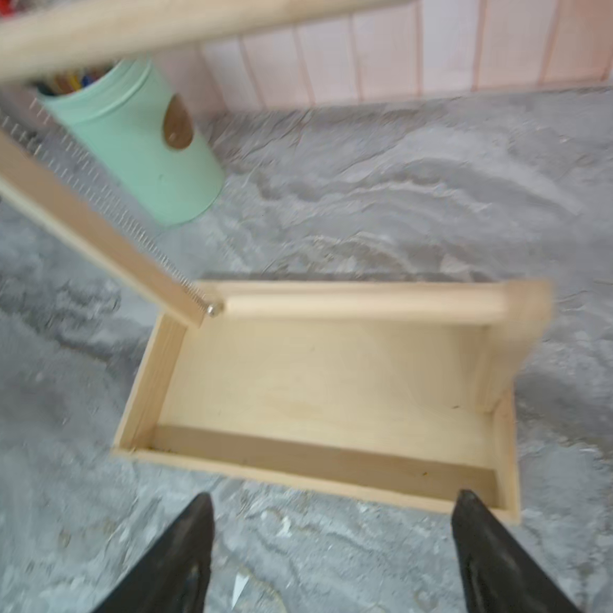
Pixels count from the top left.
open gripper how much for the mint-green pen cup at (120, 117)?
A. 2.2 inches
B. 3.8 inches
B
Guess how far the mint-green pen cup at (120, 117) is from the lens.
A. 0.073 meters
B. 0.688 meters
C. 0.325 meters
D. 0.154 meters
C
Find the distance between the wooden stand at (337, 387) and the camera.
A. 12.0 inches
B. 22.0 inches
A
